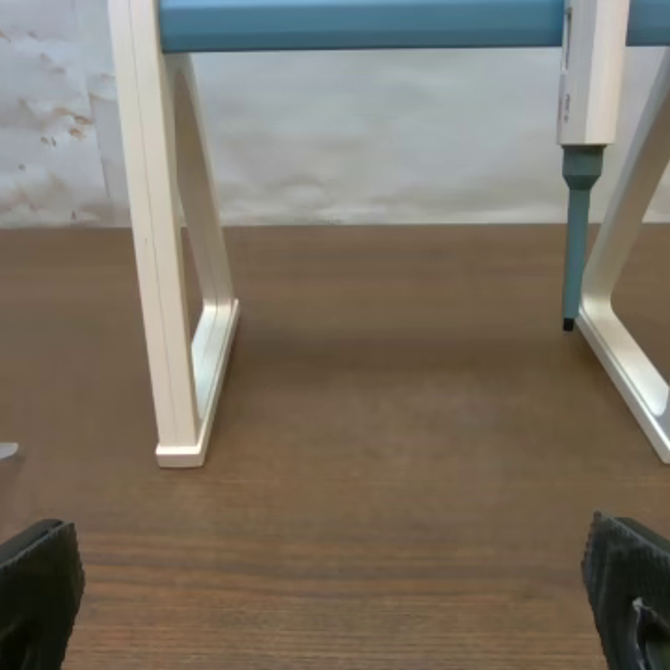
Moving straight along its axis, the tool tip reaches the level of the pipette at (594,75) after 208 mm.
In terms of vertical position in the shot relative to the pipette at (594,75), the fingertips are further down.
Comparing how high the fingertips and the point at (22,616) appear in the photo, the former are higher.
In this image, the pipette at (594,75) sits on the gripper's right.
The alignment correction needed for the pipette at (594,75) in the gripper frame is 106 mm to the right and 51 mm up.
